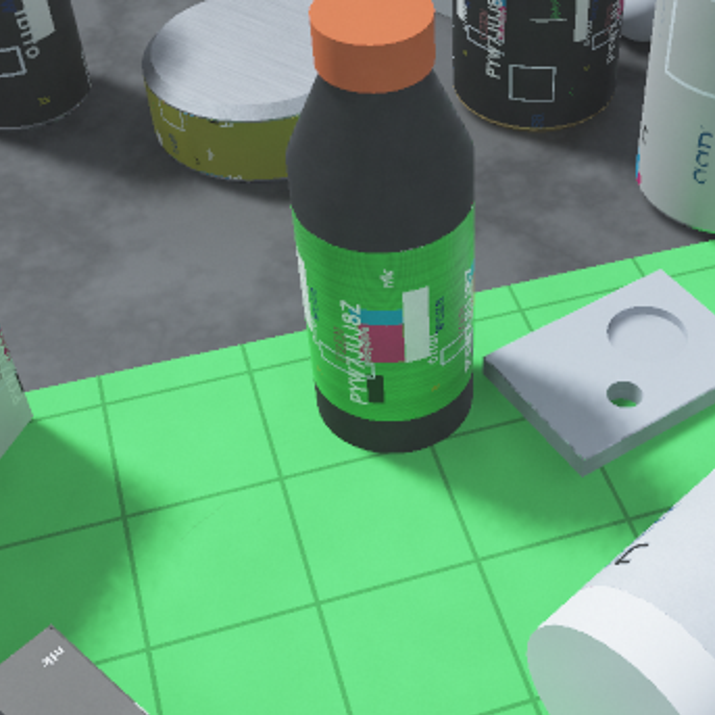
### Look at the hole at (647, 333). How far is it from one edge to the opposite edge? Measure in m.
Roughly 0.026 meters.

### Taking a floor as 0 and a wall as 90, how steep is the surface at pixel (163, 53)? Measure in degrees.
Roughly 1°.

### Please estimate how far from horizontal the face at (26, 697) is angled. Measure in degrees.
Roughly 0°.

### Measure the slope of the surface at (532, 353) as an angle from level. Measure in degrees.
Roughly 0°.

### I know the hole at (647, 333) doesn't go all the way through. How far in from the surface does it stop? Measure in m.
Roughly 0.004 meters.

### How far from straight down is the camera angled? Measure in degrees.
Roughly 44°.

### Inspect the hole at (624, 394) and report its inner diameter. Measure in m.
Roughly 0.011 meters.

